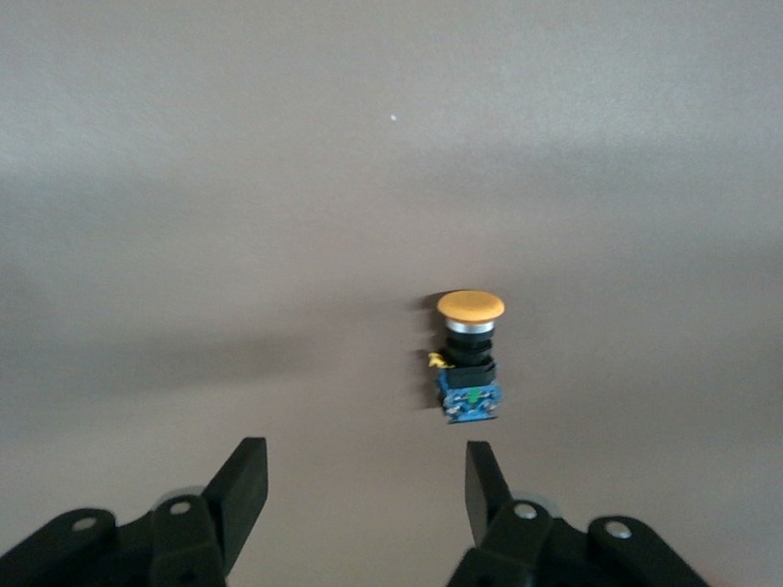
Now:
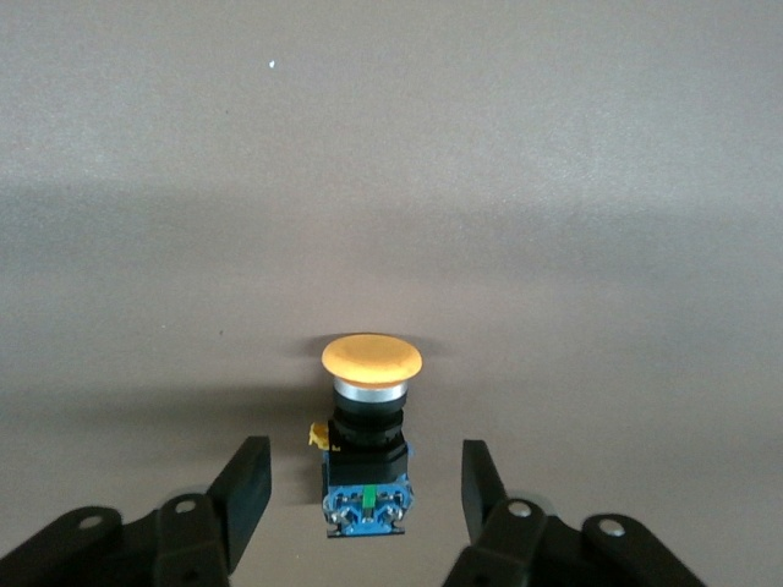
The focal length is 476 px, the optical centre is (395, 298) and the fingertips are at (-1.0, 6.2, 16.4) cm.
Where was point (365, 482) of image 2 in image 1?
[471, 386]
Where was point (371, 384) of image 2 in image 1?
[472, 321]
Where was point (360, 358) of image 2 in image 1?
[463, 305]
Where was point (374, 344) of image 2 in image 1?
[472, 296]
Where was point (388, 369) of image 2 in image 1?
[483, 311]
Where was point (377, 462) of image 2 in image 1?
[477, 373]
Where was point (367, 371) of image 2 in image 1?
[469, 313]
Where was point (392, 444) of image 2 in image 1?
[486, 361]
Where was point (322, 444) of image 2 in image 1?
[441, 364]
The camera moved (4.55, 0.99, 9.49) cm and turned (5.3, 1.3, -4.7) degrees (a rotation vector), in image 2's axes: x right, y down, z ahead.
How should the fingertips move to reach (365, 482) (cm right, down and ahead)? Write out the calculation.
Match in image 1: (471, 386)
Lens distortion: small
With the camera's turn undone = (471, 386) rotated by (-5.3, -1.3, 4.7) degrees = (452, 438)
Shift in x = 452 − 365 = 87 px
Pixels from centre = 452 − 395 = 57 px
Depth = (focal length × move right − pixels from centre × move ahead) ÷ shift = (476 × 4.55 − 57 × 9.49) ÷ 87 = (2165.8 − 540.93) ÷ 87 = 1624.87 ÷ 87 = 18.7 cm
Right of the camera = (x − centre x) × depth ÷ focal length = (365 − 395) × 18.7 ÷ 476 = -1.2 cm
Down from the camera = (y − centre y) × depth ÷ focal length = (482 − 298) × 18.7 ÷ 476 = 7.2 cm
Offset = (right, down, depth) − fingertips = (-1.2, 7.2, 18.7) − (-1.0, 6.2, 16.4) = (-0.2, 1.0, 2.3) cm
Is that point where the fingertips would close? no
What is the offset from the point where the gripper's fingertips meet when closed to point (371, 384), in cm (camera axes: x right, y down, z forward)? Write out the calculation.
Match in image 1: (472, 321)
Lens distortion: small
With the camera's turn undone = (472, 321) rotated by (-5.3, -1.3, 4.7) degrees = (458, 371)
Shift in x = 458 − 371 = 87 px
Pixels from centre = 458 − 395 = 63 px
Depth = (focal length × move right − pixels from centre × move ahead) ÷ shift = (476 × 4.55 − 63 × 9.49) ÷ 87 = (2165.8 − 597.87) ÷ 87 = 1567.93 ÷ 87 = 18.0 cm
Right of the camera = (x − centre x) × depth ÷ focal length = (371 − 395) × 18.0 ÷ 476 = -0.9 cm
Down from the camera = (y − centre y) × depth ÷ focal length = (384 − 298) × 18.0 ÷ 476 = 3.3 cm
Offset = (right, down, depth) − fingertips = (-0.9, 3.3, 18.0) − (-1.0, 6.2, 16.4) = (0.1, -2.9, 1.6) cm
Is that point where the fingertips would close? no
